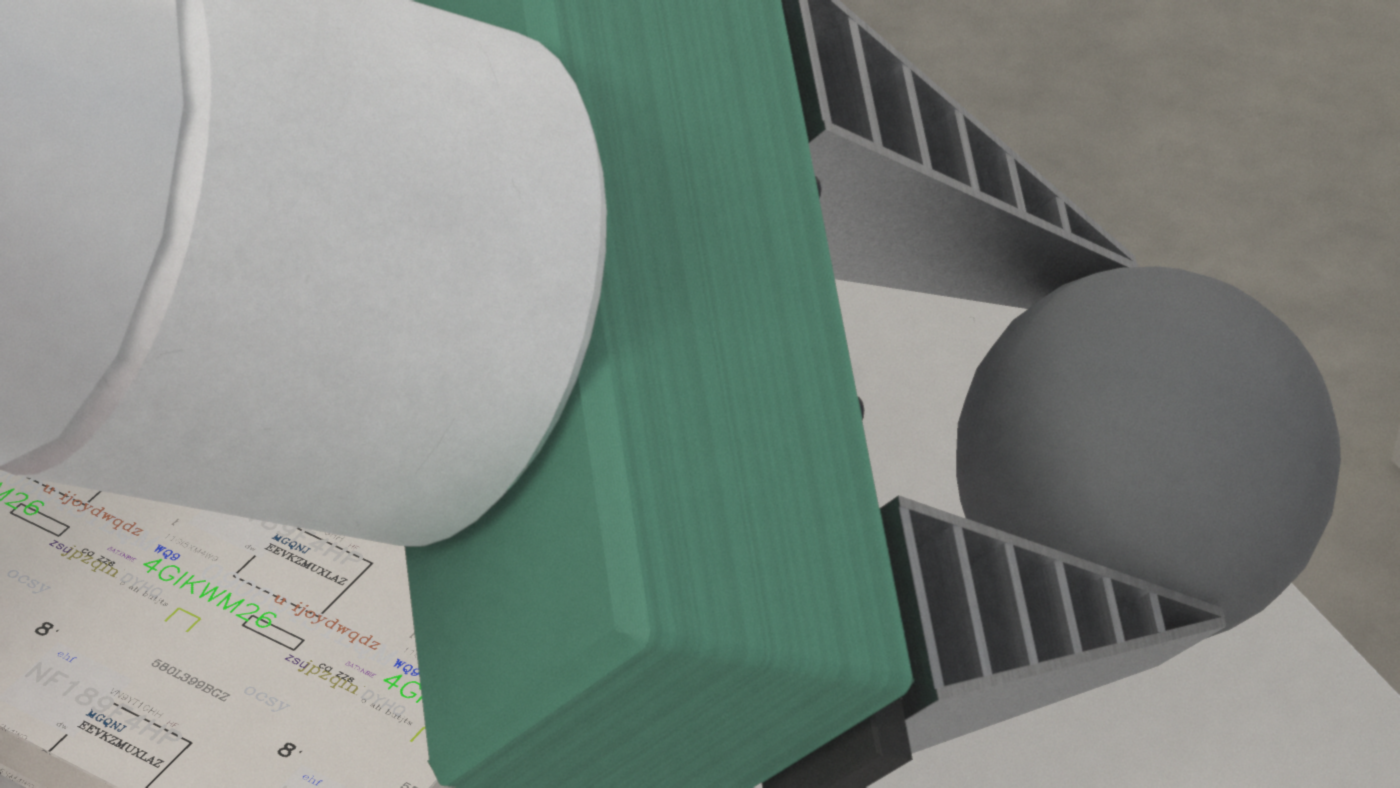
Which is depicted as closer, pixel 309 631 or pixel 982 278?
pixel 982 278

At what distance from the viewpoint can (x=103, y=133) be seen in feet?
1.128

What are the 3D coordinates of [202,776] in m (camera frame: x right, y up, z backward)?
(-0.113, -0.087, -0.729)

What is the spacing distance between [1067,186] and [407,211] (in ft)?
6.868

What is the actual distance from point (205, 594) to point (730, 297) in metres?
0.394

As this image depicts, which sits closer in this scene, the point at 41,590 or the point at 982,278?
the point at 982,278

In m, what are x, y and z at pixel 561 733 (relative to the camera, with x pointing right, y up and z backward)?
(-0.017, -0.041, -0.387)

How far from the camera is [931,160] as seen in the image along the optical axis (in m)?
0.471

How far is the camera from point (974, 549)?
42.8cm

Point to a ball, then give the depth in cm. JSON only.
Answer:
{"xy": [1155, 436], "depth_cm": 45.2}

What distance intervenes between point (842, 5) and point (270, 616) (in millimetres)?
351

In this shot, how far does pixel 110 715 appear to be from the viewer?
2.435 feet

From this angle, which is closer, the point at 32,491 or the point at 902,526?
the point at 902,526

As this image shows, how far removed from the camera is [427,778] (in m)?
0.731

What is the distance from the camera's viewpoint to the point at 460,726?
0.391 meters

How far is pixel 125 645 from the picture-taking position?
2.492ft

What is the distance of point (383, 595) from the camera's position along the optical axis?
77.6 cm

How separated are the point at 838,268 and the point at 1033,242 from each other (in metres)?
0.029
